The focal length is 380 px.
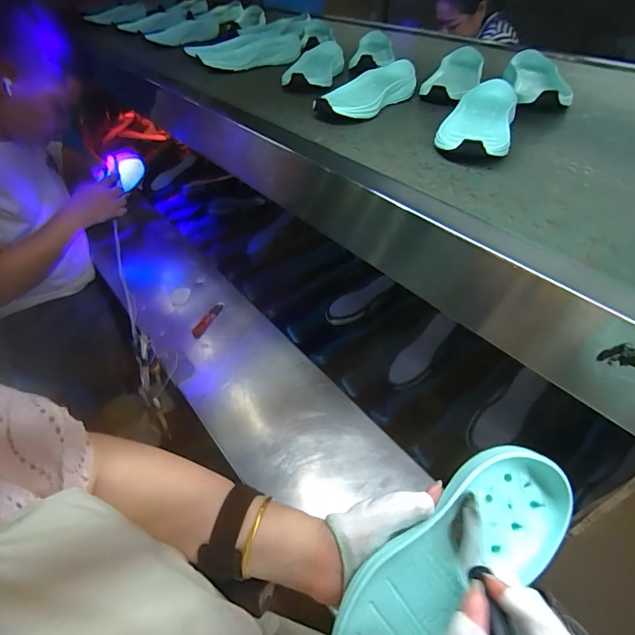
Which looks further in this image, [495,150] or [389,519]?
[495,150]

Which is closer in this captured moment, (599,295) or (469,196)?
(599,295)

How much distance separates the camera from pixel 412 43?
3.250ft

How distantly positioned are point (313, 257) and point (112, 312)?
0.558m

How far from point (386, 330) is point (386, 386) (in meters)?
0.146

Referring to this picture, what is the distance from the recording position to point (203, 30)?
1043 mm

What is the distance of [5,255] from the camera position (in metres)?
0.791

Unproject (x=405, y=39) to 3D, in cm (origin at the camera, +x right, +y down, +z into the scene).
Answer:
(23.3, -73.2, 100.3)

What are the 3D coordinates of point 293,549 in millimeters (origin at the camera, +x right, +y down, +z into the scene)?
(-19, 177, 290)

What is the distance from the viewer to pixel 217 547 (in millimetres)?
300

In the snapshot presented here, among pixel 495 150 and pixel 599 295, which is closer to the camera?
pixel 599 295

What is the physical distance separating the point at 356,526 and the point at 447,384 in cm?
53.5

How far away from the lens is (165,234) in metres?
1.089

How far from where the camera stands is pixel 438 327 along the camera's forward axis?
2.584ft

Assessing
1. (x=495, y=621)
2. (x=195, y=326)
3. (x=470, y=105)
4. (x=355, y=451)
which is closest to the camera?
(x=495, y=621)

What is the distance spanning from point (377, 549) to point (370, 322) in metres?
0.629

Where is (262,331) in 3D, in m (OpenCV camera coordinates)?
(-0.120, 0.031, 0.834)

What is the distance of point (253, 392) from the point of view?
0.733 metres

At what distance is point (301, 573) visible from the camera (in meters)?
0.286

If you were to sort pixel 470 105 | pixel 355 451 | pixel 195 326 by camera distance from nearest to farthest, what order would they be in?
pixel 470 105
pixel 355 451
pixel 195 326

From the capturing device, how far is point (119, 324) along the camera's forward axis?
3.332 ft

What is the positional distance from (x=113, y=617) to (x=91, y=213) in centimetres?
89.0

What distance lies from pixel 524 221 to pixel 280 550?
370 mm
